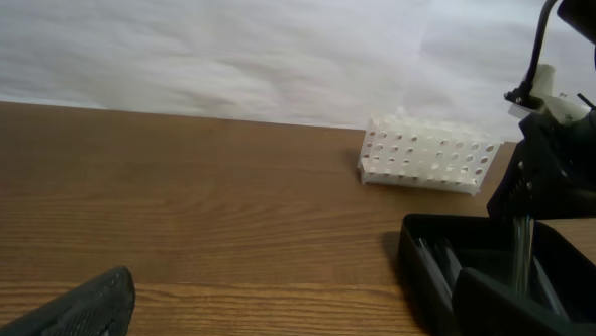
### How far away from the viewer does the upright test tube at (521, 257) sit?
I'd say 0.297 m.

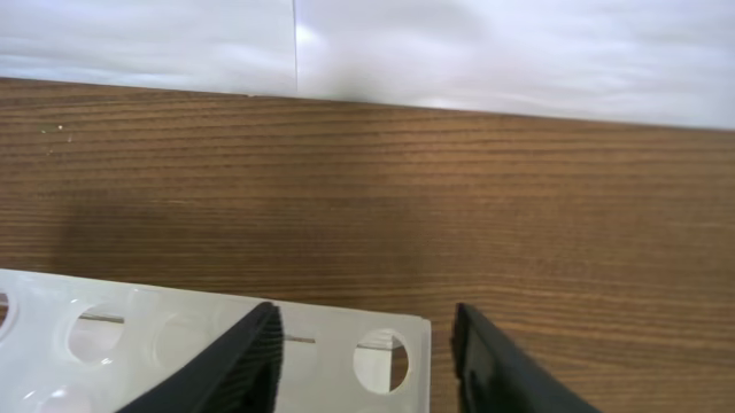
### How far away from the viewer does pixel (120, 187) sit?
I'd say 0.229 m.

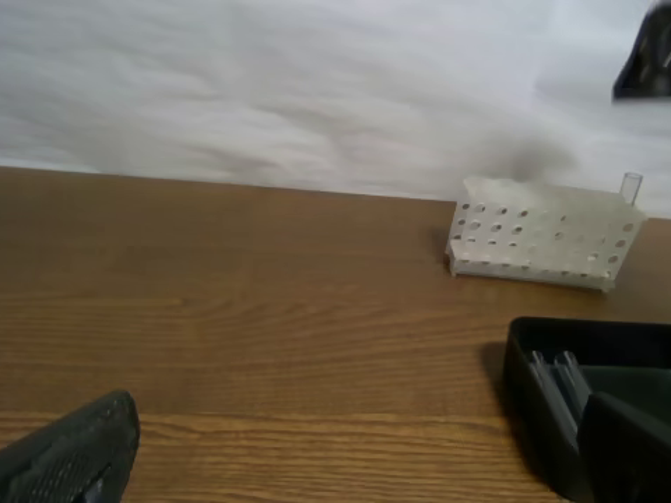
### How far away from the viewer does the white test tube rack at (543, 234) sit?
I'd say 0.469 m.

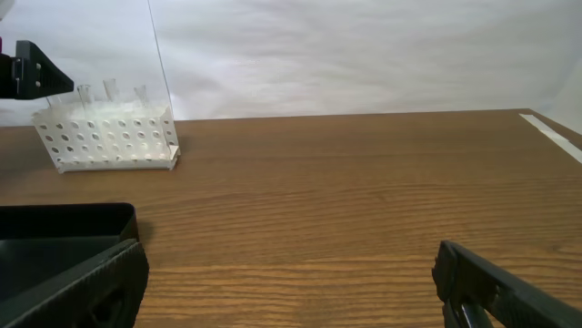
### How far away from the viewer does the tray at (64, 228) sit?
I'd say 0.328 m.

